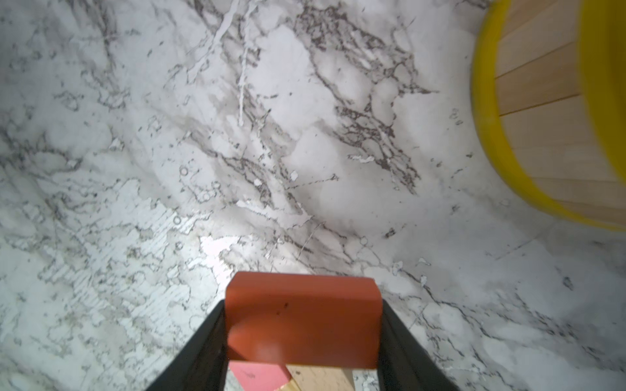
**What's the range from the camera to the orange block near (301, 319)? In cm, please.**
8.3 cm

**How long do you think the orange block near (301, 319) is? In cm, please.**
5.9 cm

